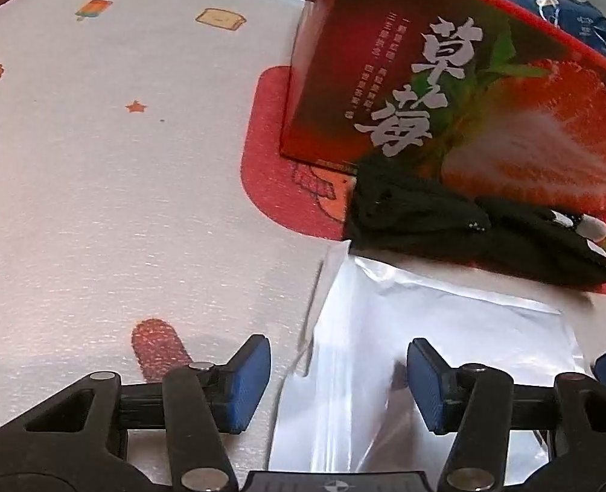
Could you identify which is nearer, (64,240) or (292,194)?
(64,240)

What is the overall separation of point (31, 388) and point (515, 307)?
20.8cm

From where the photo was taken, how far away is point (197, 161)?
0.22 m

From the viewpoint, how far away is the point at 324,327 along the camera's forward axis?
0.17 m

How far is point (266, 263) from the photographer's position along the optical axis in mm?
192

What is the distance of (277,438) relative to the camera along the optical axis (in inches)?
5.47

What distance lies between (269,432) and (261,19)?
1.130 ft

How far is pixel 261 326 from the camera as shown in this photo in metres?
0.17

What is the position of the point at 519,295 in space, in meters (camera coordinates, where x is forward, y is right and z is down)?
(0.220, 0.115, 0.027)

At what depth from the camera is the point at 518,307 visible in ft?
0.65

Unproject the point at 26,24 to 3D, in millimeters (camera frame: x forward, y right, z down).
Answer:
(268, -218, -168)

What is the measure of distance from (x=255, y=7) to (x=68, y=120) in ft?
0.80

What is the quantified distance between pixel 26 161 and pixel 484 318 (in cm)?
23.0

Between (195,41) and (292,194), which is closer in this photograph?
(292,194)

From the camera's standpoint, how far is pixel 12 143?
0.19 m

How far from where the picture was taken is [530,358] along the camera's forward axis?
0.585 feet

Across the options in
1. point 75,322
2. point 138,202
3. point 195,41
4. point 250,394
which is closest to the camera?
point 250,394
